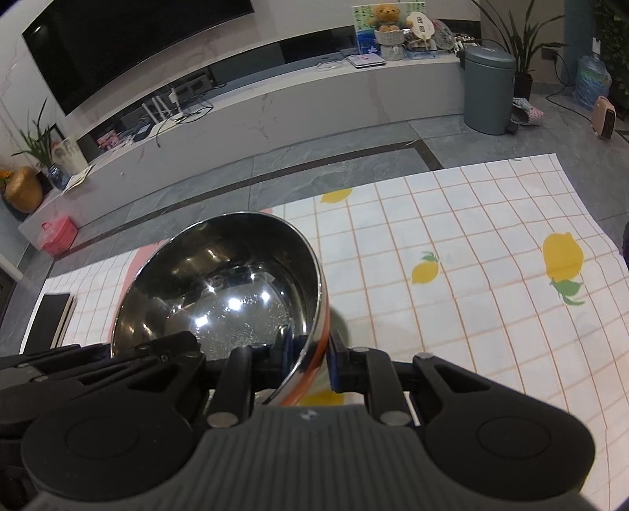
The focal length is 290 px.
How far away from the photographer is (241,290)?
0.171 meters

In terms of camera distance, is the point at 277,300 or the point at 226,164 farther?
the point at 226,164

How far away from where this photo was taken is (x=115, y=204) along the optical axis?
4.949 feet

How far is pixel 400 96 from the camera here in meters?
1.207

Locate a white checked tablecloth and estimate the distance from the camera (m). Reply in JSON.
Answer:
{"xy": [472, 256], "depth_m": 0.336}

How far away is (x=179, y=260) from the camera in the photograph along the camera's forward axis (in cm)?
16.6

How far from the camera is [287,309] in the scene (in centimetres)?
15.6

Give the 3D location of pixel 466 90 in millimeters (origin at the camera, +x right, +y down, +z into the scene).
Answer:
(748, -838, 1084)

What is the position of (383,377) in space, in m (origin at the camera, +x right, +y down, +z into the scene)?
(0.020, 0.031, 0.075)

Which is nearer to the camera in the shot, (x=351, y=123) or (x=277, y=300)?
(x=277, y=300)

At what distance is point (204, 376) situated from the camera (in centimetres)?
8.3

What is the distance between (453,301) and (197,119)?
53.66 inches

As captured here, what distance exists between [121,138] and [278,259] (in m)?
1.883

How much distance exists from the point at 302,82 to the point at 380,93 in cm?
37.2

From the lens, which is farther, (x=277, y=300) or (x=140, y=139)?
(x=140, y=139)

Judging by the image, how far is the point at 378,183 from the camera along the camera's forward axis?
451 millimetres

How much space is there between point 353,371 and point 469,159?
125.0cm

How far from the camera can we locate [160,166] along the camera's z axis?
4.506 ft
